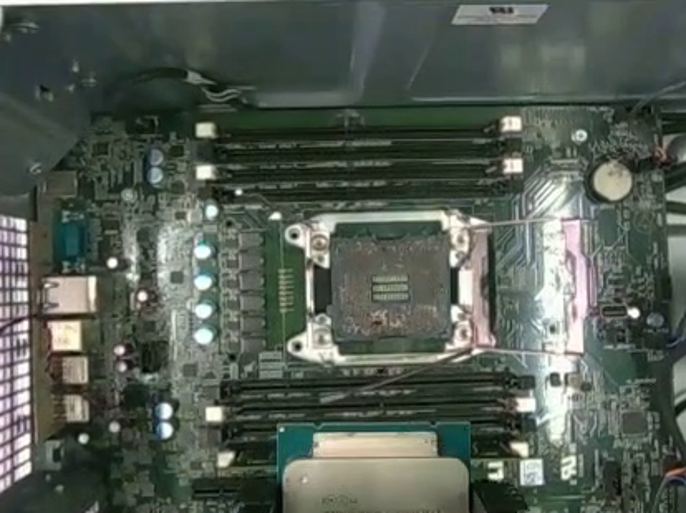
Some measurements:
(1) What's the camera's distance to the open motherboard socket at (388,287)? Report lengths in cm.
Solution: It's roughly 32.9 centimeters from the lens.
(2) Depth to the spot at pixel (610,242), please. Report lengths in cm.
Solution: The spot at pixel (610,242) sits about 33.8 centimeters away.
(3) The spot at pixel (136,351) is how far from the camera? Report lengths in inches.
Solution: I'd estimate 12.8 inches.
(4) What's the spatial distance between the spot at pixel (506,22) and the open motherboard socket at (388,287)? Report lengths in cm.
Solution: 14.2 centimeters or so.
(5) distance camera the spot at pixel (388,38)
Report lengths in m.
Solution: Close to 0.239 meters.
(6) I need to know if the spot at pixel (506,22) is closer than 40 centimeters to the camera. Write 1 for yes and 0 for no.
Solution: 1
